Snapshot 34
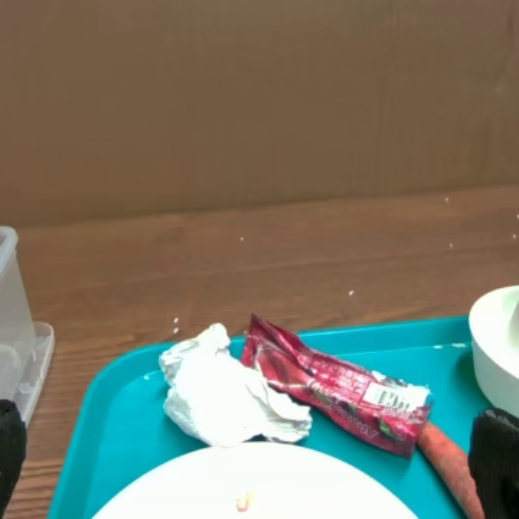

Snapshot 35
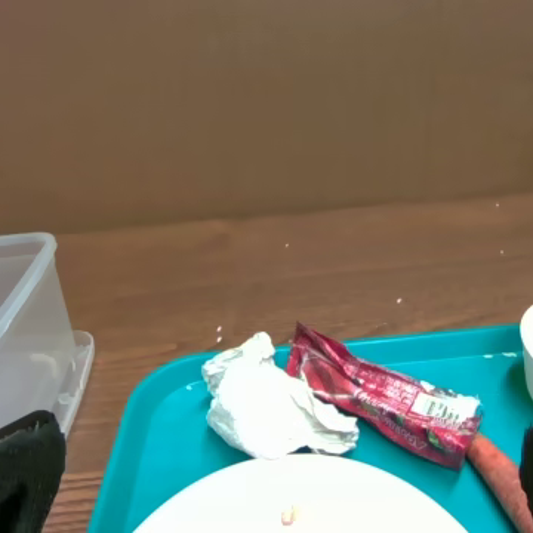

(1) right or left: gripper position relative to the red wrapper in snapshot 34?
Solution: Left
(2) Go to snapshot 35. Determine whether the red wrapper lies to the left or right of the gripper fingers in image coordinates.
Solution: Right
